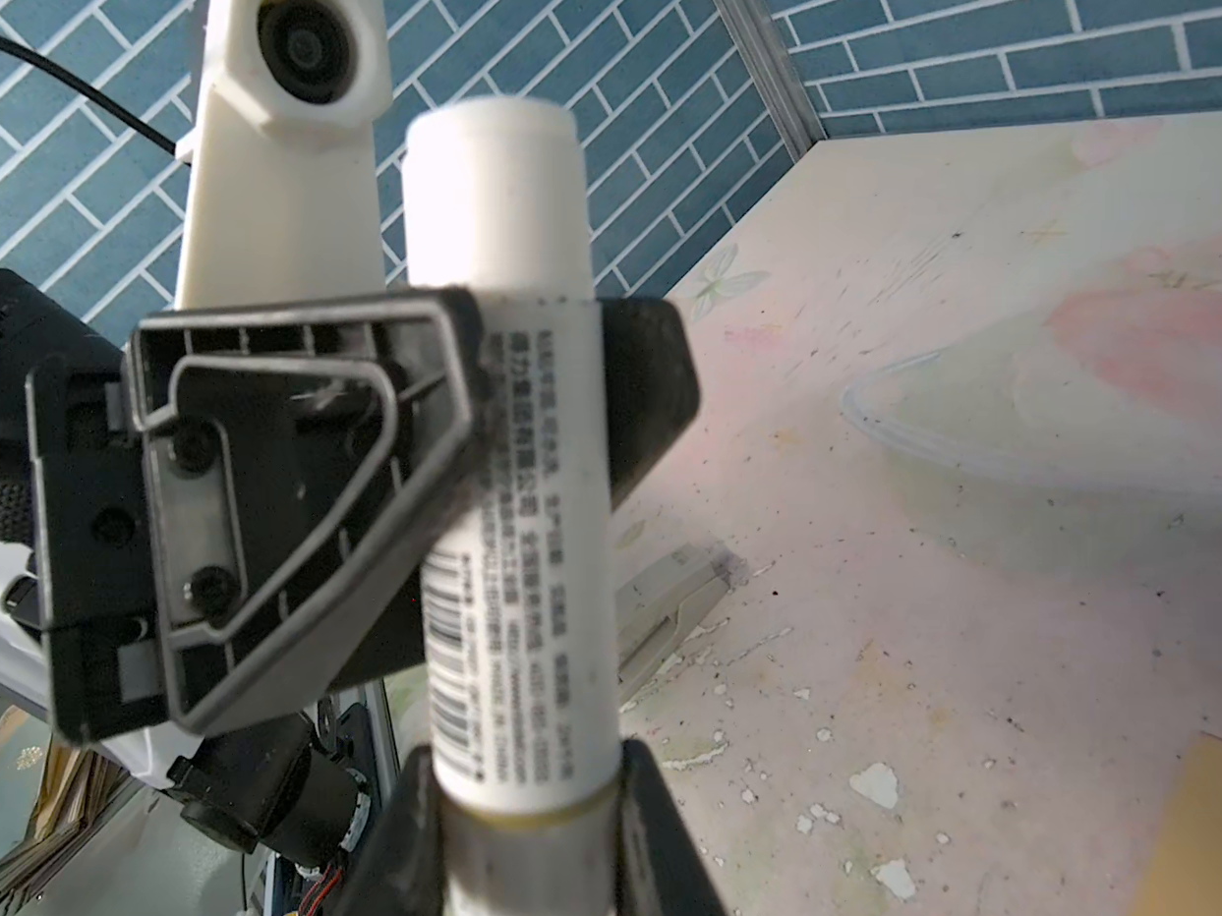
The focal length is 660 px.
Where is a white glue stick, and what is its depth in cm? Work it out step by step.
Pixel: (514, 576)
Edges: (450, 529), (606, 521)
Size in pixels = √((606 - 450)² + (529 - 521)²) = 156 px
Physical size ≈ 1.8 cm
Depth = focal length × physical size / size in pixels = 660 × 1.8 / 156 = 7.6 cm
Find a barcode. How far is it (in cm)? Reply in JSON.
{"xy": [441, 576], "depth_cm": 7.9}
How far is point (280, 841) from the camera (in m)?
0.451
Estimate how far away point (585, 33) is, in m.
0.714
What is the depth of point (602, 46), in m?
0.723
